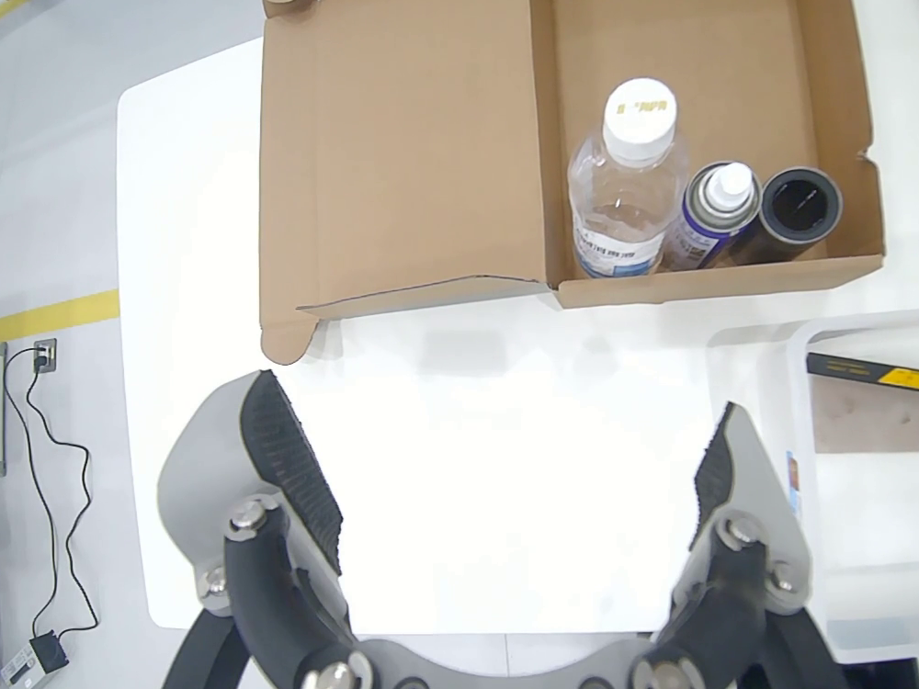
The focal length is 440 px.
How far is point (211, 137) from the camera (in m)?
0.434
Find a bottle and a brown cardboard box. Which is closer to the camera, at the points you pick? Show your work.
Bottle: at (629, 172), depth ≈ 20.7 cm
Brown cardboard box: at (429, 94), depth ≈ 34.1 cm
Depths: 20.7 < 34.1
Answer: bottle
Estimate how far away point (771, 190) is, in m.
0.275
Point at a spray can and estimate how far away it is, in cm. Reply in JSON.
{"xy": [720, 205], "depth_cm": 24.8}
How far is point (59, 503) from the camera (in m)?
1.379
